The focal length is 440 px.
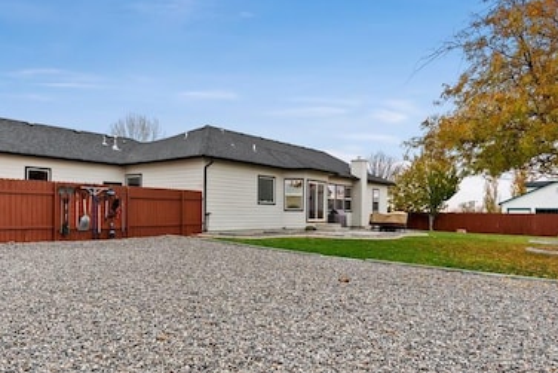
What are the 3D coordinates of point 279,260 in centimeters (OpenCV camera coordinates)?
(-1, 167, 977)

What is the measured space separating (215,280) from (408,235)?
45.9ft

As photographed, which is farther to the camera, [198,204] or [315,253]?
[198,204]

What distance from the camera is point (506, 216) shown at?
28.3 metres

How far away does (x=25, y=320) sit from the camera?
4.49 metres

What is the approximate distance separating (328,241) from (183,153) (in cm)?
719

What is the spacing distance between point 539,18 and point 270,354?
40.7 ft

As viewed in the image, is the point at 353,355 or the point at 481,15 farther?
the point at 481,15

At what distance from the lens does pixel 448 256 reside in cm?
1143

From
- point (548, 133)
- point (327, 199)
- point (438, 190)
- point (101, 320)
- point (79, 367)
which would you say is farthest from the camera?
point (438, 190)

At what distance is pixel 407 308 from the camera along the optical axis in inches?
222

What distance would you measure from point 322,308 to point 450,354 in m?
1.80

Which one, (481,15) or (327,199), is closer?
(481,15)

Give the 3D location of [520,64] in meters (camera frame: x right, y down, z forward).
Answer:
(6.70, -3.36, 13.08)

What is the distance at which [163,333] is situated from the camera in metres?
4.20

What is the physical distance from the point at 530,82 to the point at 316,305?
32.3 ft

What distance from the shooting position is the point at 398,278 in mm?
7847

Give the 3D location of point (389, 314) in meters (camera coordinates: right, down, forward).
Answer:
(1.31, 1.54, 5.30)

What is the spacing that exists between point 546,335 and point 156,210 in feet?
43.6

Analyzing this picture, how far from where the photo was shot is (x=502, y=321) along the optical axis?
5174 millimetres

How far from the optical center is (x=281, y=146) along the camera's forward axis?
81.7ft

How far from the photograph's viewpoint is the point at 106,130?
1736 inches

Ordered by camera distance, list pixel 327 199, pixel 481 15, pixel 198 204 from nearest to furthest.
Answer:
pixel 481 15, pixel 198 204, pixel 327 199
